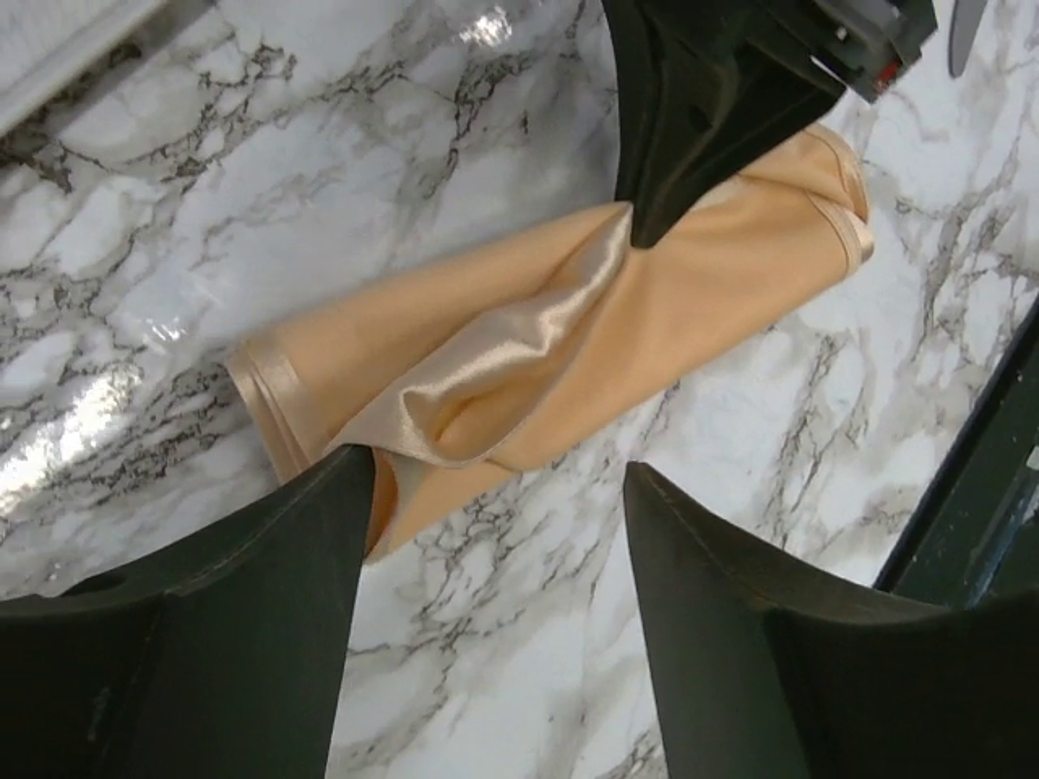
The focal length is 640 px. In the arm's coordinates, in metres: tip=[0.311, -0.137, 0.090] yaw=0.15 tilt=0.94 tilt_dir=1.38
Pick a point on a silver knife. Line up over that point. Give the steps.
Silver knife: at (958, 36)
Going straight down, the gripper lands at: (447, 461)
Error right in the image ≈ 0.294 m
Error up in the image ≈ 0.208 m
Image right, in the arm's axes = (cos(yaw), sin(yaw)) = (cos(0.15), sin(0.15)) = (0.989, 0.149)
Image up, in the arm's axes = (-sin(yaw), cos(yaw)) = (-0.149, 0.989)
Move = error right × image right + error up × image up = 0.294 × (0.989, 0.149) + 0.208 × (-0.149, 0.989) = (0.260, 0.250) m
New position = tip + move = (0.311, -0.137) + (0.260, 0.250) = (0.571, 0.113) m
Length of the move = √(0.260² + 0.250²) = 0.361 m
Lined up before moving (within 0.02 m)? 0.361 ≥ 0.02, so no
